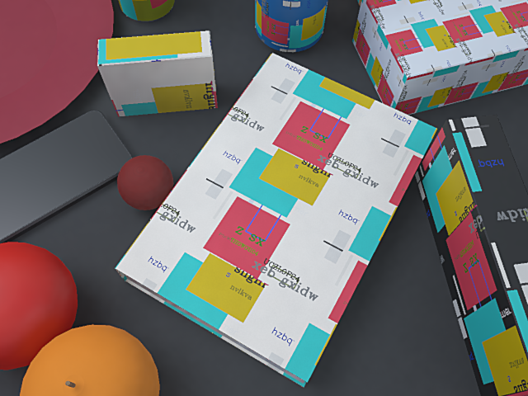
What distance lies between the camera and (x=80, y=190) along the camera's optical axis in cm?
42.8

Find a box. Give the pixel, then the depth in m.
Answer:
[158,73], 0.422 m

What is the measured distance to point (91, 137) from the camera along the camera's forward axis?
1.474 ft

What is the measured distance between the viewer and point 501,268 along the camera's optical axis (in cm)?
32.6

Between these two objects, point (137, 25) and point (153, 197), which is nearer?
point (153, 197)

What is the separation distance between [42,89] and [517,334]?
0.41m

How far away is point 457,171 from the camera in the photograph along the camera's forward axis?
1.199 feet

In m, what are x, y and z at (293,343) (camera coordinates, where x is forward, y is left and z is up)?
(0.357, -0.020, -0.097)

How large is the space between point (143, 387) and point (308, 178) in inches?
7.49

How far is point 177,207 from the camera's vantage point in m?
0.40

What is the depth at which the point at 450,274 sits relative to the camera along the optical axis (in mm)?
398

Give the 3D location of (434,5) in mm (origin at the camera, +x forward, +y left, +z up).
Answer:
(450, -143, 162)

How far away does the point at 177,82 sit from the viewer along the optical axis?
0.43 m

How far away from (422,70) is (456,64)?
0.03 meters

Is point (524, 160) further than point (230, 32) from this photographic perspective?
No

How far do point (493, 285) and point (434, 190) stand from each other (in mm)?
98

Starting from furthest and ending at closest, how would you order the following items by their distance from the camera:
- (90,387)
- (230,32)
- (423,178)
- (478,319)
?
(230,32) > (423,178) > (478,319) > (90,387)

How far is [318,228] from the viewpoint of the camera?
0.39m
